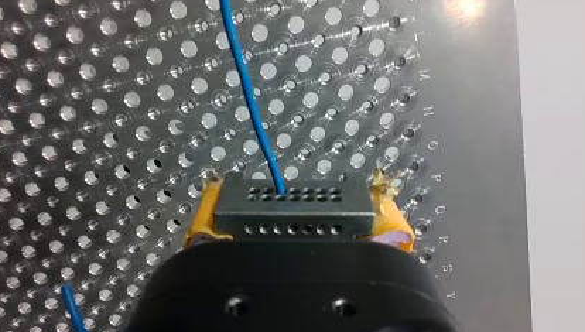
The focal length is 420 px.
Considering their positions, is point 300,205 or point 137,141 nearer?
point 300,205

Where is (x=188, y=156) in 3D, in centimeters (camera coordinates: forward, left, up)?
(25.4, 6.2, 0.6)

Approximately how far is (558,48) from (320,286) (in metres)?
0.220

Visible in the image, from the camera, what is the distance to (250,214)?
116 mm

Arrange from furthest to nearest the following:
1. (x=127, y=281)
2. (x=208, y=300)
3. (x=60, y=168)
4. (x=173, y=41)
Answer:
(x=127, y=281) > (x=60, y=168) > (x=173, y=41) > (x=208, y=300)

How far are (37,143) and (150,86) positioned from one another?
0.263 feet

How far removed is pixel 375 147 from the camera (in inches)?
9.66

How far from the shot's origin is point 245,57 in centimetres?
23.5

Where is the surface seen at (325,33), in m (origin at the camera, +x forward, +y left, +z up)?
(0.229, -0.018, 0.071)

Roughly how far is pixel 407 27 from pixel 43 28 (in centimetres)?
19.9

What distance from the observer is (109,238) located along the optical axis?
0.273 m

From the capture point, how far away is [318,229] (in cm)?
11.8

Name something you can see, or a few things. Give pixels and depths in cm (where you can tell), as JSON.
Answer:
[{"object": "table", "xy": [464, 4]}, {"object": "rigid connector", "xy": [291, 209], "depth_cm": 11.7}]

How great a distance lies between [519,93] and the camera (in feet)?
0.762

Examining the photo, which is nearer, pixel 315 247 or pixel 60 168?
pixel 315 247

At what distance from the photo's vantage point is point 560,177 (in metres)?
0.246

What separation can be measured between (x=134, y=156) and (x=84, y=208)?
1.96 inches

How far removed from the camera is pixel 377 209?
0.124 m
